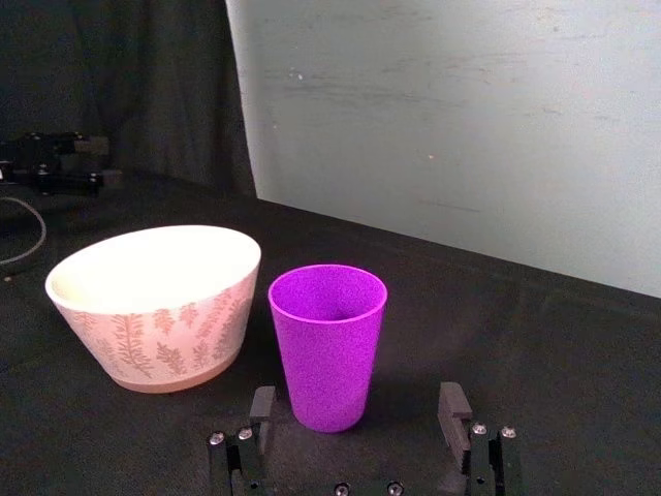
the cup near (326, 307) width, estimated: 5.4 cm.
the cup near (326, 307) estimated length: 9.5 cm.
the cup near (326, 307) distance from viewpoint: 26.0 cm.
